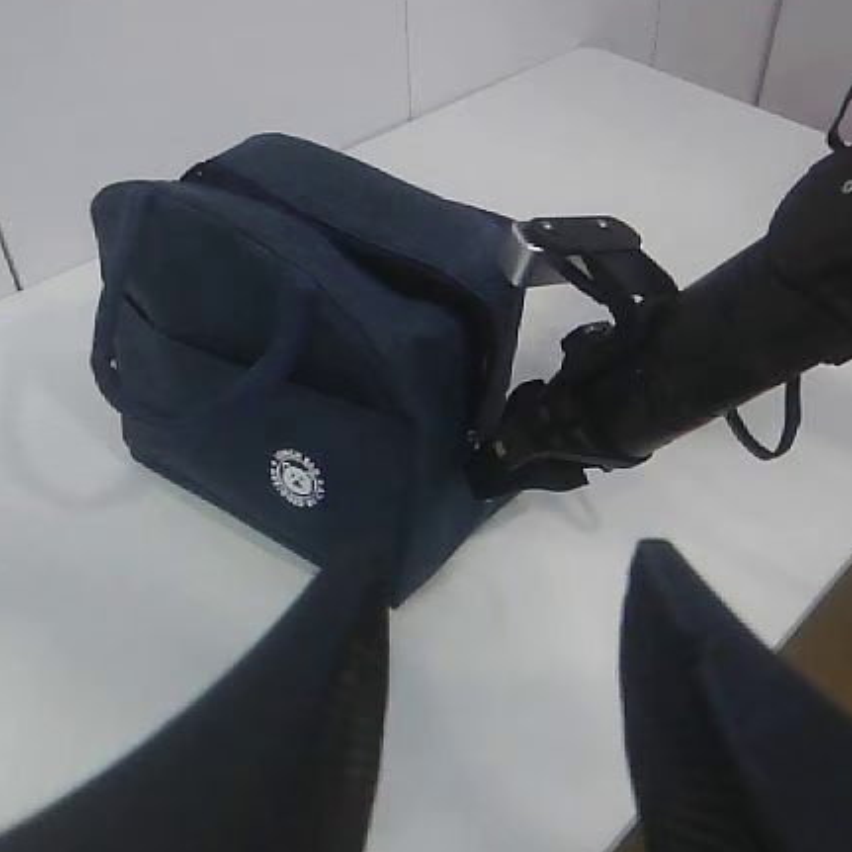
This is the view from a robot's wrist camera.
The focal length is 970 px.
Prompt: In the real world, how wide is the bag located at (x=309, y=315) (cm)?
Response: 20.3 cm

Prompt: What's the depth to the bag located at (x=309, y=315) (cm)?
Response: 43.1 cm

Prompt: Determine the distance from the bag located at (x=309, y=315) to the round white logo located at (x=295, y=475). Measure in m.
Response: 0.099 m

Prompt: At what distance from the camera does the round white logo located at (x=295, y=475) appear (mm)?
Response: 488 mm

